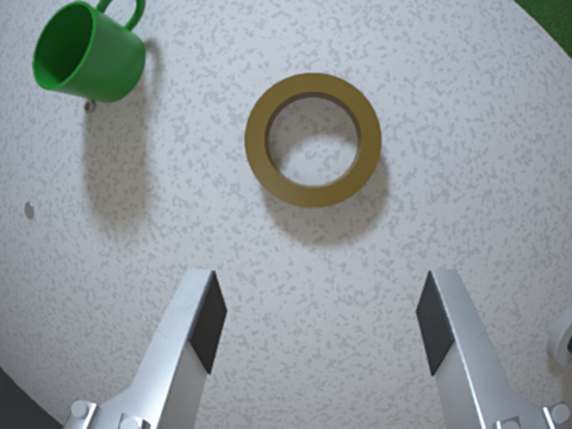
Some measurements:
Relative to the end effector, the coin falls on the left.
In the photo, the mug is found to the left of the gripper.
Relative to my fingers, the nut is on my left.
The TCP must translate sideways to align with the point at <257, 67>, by 2 in to the left.
